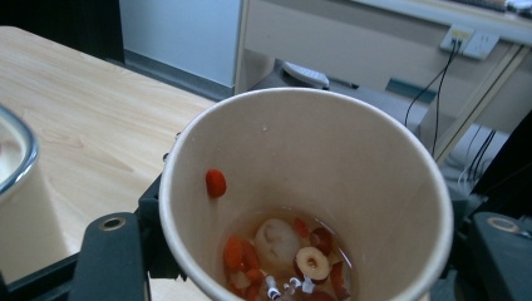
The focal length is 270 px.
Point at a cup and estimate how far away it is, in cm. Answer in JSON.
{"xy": [315, 156], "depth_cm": 11.8}
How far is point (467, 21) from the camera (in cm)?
102.6
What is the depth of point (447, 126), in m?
1.333
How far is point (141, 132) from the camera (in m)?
0.349
